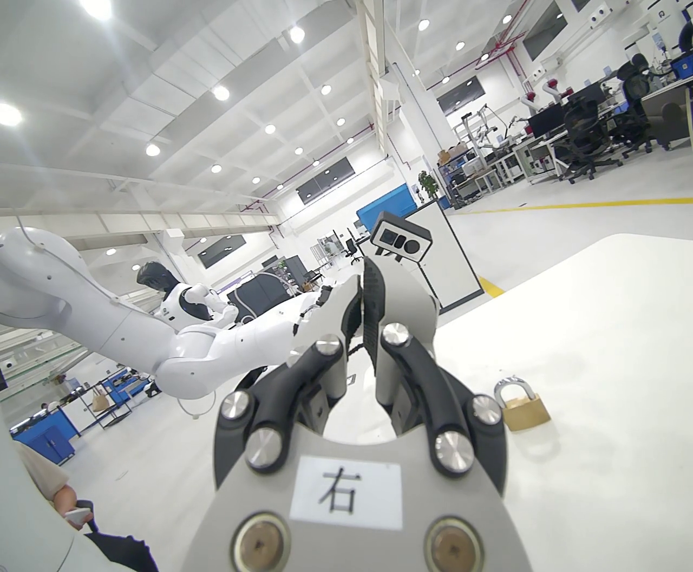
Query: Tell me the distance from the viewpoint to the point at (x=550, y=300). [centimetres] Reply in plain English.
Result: Along the camera's viewing axis, the point at (x=550, y=300) is 42.5 centimeters out.
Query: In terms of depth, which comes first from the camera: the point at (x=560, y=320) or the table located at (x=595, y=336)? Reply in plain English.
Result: Comparing how far the point at (x=560, y=320) and the table located at (x=595, y=336) are from the camera, the nearer is the table located at (x=595, y=336).
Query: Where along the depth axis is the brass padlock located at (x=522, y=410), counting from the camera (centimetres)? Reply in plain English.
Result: The depth of the brass padlock located at (x=522, y=410) is 25.9 centimeters.
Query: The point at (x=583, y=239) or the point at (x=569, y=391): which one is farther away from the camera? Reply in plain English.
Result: In this photo, of the point at (x=583, y=239) and the point at (x=569, y=391), the more distant one is the point at (x=583, y=239).
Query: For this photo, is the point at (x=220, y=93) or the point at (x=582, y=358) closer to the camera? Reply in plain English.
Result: Between the point at (x=582, y=358) and the point at (x=220, y=93), the nearer to the camera turns out to be the point at (x=582, y=358).
